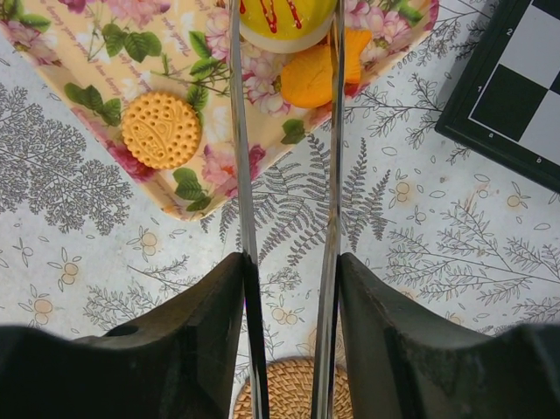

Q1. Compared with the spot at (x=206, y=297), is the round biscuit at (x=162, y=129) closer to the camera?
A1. No

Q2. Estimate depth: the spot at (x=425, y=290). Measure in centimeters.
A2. Approximately 26.8 cm

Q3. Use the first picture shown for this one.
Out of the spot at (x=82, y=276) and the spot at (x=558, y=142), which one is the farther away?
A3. The spot at (x=82, y=276)

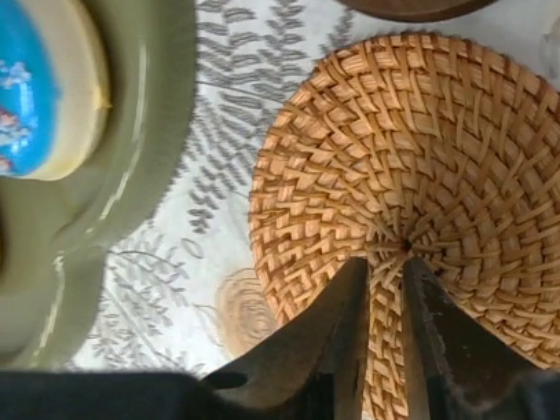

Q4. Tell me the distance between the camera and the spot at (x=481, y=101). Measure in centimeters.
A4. Approximately 13.0 cm

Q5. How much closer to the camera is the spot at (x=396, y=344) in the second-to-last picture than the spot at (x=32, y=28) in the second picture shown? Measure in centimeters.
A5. 12.3 cm

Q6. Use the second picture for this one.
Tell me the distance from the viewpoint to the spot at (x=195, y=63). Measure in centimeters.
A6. Approximately 18.7 cm

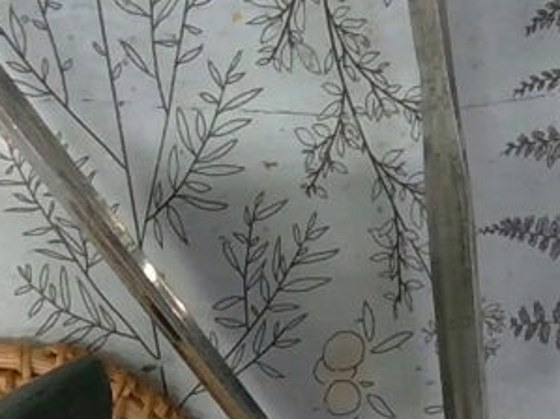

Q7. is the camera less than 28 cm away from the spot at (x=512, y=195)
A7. Yes

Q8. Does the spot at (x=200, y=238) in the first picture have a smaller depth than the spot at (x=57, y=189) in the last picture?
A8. No

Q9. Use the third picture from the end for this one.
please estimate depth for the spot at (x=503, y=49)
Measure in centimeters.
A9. Approximately 21.8 cm

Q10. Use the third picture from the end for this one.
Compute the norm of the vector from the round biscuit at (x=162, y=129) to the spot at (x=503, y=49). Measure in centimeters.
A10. Approximately 21.1 cm

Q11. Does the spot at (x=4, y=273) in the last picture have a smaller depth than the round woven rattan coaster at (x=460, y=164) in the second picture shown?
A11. No

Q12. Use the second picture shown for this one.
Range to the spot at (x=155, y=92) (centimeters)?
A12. Approximately 18.7 cm

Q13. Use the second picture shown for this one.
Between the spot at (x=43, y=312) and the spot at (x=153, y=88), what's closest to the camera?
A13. The spot at (x=153, y=88)

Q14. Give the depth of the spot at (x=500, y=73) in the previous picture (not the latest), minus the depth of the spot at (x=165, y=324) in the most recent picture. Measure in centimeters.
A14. -4.3 cm

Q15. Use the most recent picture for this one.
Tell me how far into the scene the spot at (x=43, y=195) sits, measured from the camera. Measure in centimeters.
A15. Approximately 16.5 cm

